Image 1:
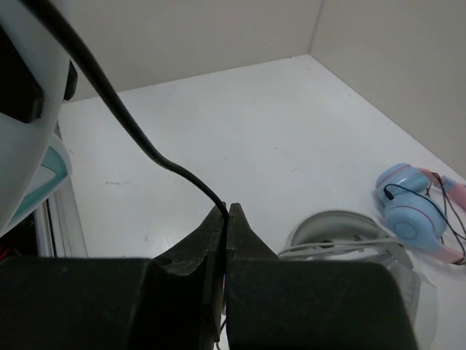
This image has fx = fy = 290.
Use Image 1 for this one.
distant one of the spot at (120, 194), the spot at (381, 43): spot at (381, 43)
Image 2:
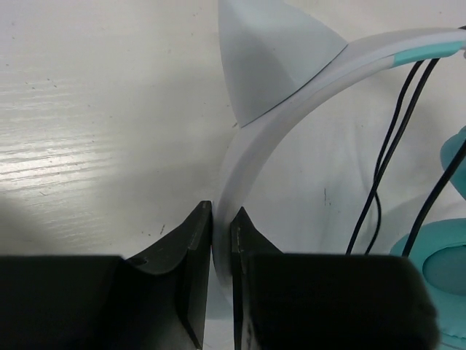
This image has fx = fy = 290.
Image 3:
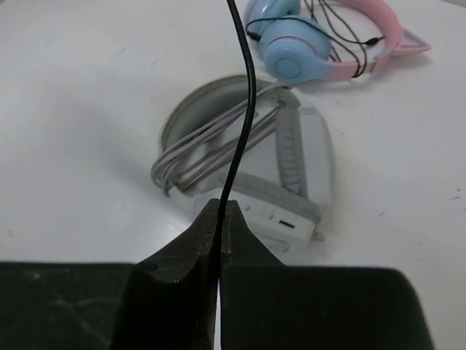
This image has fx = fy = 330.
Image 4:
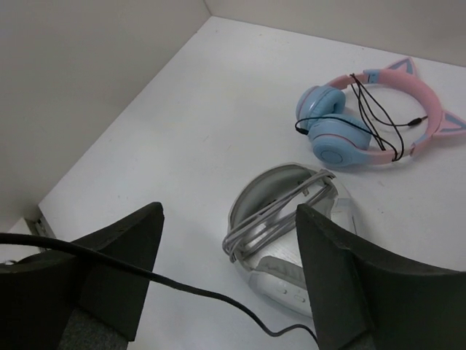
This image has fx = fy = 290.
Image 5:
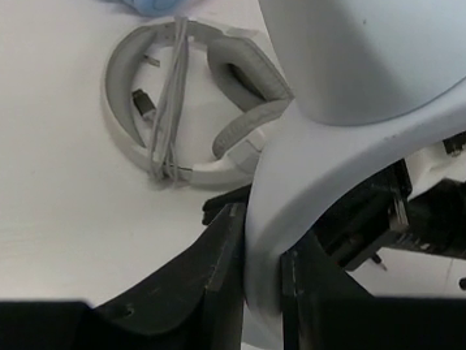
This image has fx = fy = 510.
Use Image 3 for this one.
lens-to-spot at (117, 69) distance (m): 0.492
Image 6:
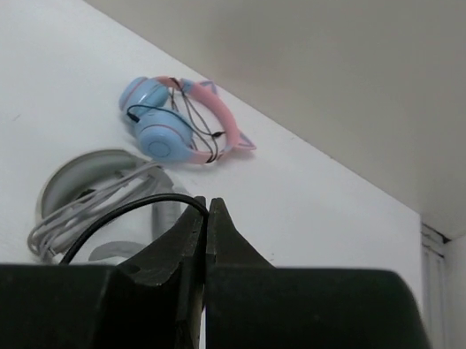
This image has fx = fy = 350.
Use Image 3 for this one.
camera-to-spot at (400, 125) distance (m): 0.396
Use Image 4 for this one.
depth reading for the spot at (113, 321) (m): 0.093
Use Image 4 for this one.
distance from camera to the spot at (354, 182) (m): 0.436
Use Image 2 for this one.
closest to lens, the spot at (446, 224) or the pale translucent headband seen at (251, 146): pale translucent headband seen at (251, 146)
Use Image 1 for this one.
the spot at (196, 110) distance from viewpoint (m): 0.639
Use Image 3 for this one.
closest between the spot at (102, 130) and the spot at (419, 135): spot at (419, 135)
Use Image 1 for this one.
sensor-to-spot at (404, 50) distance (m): 0.600
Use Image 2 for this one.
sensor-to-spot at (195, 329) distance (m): 0.089
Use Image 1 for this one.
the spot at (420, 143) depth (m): 0.635
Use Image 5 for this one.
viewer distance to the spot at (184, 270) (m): 0.099
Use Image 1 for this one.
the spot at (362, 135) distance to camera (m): 0.637
